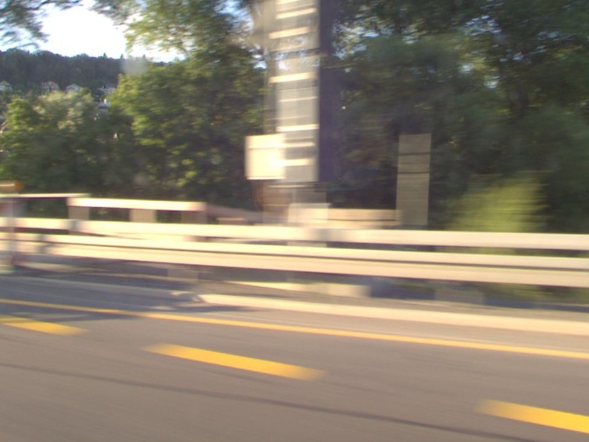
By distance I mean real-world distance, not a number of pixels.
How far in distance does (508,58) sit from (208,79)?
24.4 metres

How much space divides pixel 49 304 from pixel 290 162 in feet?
12.0

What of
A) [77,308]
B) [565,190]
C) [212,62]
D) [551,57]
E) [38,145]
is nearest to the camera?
[77,308]

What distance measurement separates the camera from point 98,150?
35709 millimetres

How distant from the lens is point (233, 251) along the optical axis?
27.4 feet

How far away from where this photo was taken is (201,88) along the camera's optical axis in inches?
1727

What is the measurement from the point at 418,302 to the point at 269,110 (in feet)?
132

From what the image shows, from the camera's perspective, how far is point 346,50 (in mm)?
9292

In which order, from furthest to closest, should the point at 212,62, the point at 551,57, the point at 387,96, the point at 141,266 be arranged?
the point at 551,57
the point at 212,62
the point at 387,96
the point at 141,266

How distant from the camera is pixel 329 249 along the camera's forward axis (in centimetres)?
779

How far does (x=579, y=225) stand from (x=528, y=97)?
60.9 ft

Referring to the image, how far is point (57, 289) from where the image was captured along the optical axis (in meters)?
8.90

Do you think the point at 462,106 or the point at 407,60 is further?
the point at 462,106

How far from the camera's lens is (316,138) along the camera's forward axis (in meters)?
8.58

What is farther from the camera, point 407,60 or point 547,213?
point 547,213

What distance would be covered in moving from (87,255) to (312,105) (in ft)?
13.7

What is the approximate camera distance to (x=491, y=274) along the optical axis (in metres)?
7.08

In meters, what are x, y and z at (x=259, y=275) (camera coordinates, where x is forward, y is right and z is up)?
(8.87, -0.51, -0.76)

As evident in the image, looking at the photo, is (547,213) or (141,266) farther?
(547,213)

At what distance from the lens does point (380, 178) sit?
37.7 metres

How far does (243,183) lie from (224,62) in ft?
29.7

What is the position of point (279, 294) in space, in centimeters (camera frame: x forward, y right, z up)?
(822, -21, -93)

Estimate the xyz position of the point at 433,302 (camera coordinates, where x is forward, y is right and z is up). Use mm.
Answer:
(7922, 1780, -998)
